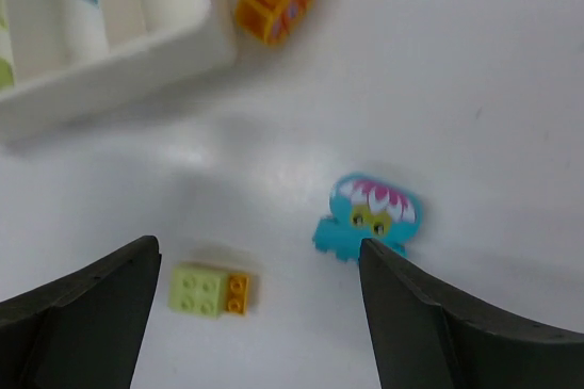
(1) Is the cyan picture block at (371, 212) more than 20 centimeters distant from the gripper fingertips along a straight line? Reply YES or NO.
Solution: NO
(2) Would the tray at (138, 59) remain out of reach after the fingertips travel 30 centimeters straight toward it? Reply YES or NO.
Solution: NO
